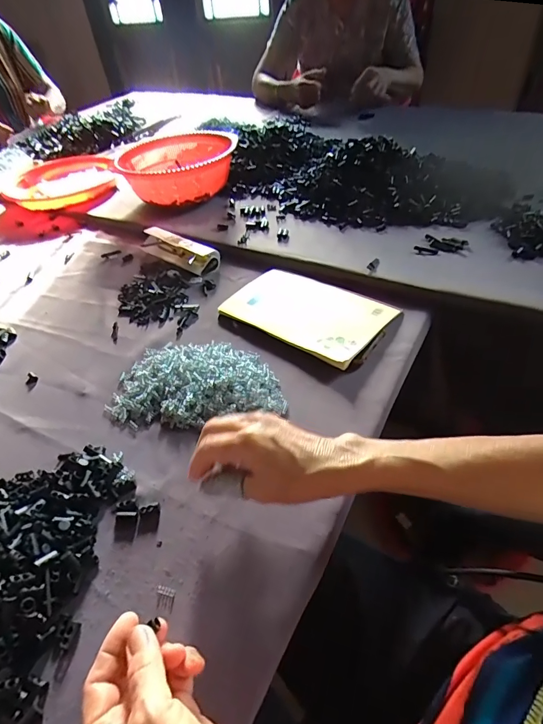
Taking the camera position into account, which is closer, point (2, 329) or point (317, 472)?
point (317, 472)

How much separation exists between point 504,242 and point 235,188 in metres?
0.519

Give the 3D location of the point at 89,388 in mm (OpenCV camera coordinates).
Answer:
(-221, 32, 501)

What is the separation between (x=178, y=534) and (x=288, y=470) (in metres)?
0.129

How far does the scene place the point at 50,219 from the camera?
0.887 m

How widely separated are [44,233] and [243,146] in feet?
1.524

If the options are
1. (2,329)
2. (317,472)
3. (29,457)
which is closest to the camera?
(317,472)

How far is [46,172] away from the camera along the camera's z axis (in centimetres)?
102.7

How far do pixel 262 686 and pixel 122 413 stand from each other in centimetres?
29.2

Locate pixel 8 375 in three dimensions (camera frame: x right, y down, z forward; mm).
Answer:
(-338, 18, 531)

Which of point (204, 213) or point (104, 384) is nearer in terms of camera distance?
point (104, 384)

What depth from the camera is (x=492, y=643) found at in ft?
1.067

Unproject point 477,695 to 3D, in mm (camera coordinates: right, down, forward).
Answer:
(140, 225, 279)

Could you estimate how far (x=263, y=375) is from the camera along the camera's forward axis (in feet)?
1.558

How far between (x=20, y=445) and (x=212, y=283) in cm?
34.1

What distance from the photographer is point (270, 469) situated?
1.011 feet

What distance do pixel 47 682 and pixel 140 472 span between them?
0.549 feet

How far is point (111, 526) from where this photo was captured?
14.55 inches

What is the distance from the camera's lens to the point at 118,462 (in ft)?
1.350

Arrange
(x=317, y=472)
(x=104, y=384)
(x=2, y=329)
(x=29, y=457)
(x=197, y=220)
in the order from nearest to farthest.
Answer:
(x=317, y=472), (x=29, y=457), (x=104, y=384), (x=2, y=329), (x=197, y=220)

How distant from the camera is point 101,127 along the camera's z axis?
47.94 inches

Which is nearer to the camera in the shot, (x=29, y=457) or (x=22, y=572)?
(x=22, y=572)

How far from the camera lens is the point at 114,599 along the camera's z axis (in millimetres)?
325
